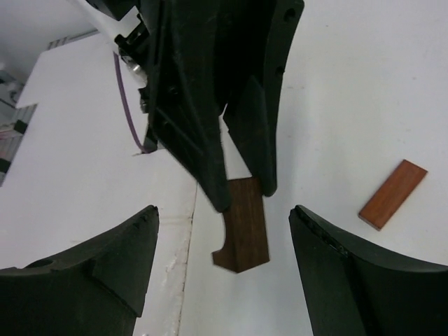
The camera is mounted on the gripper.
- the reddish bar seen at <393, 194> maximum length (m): 0.090
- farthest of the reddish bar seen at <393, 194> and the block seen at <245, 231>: reddish bar
